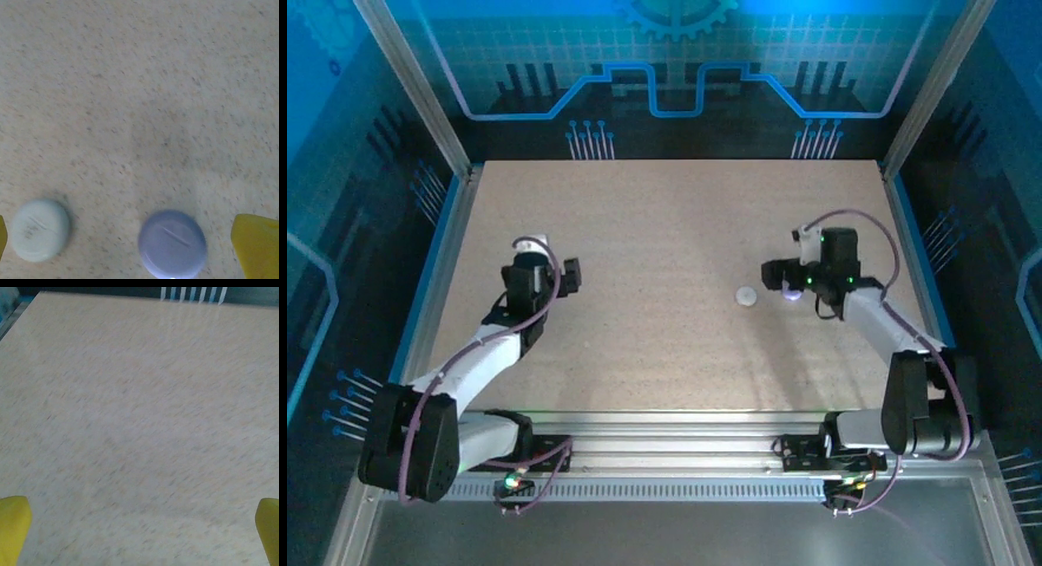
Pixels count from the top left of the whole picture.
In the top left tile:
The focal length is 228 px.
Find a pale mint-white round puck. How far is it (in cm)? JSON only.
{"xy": [40, 229], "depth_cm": 18.4}
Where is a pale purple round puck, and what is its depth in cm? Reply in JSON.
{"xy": [172, 243], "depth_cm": 15.9}
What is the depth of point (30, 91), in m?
0.250
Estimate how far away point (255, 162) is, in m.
0.188
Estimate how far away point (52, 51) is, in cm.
26.4
